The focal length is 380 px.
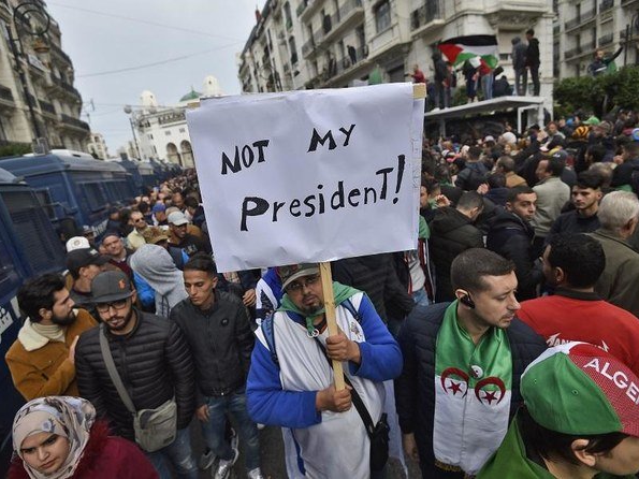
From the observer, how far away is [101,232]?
903 cm

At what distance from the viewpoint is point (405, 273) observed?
3.50 meters

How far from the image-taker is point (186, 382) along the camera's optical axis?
255 cm

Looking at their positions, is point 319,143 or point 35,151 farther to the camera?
point 35,151

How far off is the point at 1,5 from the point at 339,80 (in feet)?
77.2

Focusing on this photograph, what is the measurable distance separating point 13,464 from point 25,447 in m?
0.20

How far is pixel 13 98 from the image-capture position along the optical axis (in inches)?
924

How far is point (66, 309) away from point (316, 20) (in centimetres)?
3842

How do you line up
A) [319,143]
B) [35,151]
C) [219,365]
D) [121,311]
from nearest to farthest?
1. [319,143]
2. [121,311]
3. [219,365]
4. [35,151]

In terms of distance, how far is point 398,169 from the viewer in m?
1.54

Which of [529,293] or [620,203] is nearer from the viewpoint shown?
[620,203]

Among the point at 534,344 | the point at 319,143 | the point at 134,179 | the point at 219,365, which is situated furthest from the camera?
the point at 134,179

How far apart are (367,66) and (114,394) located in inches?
1178

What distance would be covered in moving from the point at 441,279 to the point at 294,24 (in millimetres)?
41723

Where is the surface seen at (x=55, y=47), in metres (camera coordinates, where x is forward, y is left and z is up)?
(33.42, 23.34, 16.94)

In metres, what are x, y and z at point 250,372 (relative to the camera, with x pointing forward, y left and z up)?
(1.87, 0.34, -0.66)

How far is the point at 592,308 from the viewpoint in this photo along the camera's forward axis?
193 centimetres

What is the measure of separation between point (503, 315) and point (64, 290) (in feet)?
8.72

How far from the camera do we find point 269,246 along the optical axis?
155cm

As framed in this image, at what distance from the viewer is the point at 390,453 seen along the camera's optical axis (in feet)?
7.70

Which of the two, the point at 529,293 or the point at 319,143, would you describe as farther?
the point at 529,293

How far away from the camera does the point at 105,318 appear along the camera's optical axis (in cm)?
220

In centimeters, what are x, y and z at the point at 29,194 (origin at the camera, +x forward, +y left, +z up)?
(467, 358, 55)
